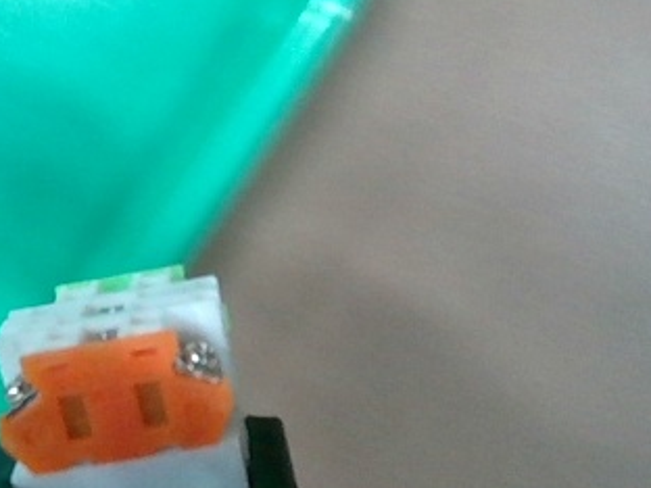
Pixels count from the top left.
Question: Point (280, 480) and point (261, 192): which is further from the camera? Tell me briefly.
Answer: Point (261, 192).

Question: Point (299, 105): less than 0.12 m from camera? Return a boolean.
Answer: false

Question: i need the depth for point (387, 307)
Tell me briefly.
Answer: Close to 0.246 m.

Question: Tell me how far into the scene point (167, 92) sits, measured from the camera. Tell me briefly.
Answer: It's 0.227 m away.

